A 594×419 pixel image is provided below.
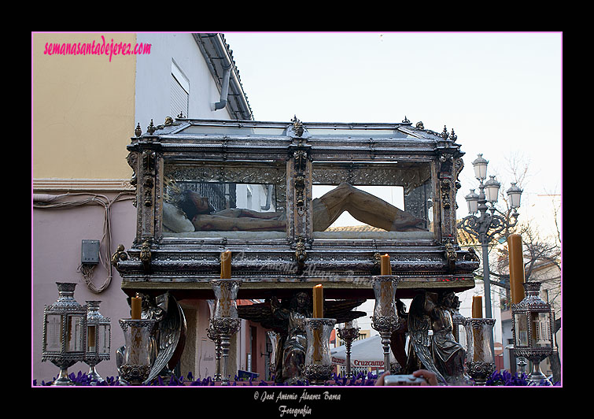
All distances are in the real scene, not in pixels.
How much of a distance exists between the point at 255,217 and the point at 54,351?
7.36 feet

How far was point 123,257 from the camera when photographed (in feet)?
20.2

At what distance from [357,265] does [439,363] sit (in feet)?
3.82

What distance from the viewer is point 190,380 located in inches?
242

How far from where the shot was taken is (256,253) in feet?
20.5

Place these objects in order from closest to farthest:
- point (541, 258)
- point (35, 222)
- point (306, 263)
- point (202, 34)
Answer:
point (306, 263) → point (35, 222) → point (202, 34) → point (541, 258)

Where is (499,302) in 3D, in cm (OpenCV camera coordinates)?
(667, 308, 2234)

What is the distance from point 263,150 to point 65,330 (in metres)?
2.45

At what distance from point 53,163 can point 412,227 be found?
591cm

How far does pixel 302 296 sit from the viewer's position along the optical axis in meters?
6.23

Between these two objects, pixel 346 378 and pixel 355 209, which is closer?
pixel 346 378

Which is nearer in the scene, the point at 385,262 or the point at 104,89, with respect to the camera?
the point at 385,262

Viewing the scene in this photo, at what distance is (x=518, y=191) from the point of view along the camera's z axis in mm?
11789

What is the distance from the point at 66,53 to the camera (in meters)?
9.77

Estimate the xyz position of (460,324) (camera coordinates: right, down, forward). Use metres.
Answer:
(1.43, 1.00, 5.93)

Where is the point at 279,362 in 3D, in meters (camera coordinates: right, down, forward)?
(-0.17, 1.47, 6.52)

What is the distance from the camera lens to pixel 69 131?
1010cm

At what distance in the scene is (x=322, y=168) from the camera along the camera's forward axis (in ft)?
21.9

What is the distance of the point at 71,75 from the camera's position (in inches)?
400

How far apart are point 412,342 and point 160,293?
2404 mm

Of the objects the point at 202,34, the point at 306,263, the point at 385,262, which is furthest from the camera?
the point at 202,34

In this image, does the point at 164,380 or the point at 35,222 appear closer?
the point at 164,380

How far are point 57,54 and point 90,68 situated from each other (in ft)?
1.70
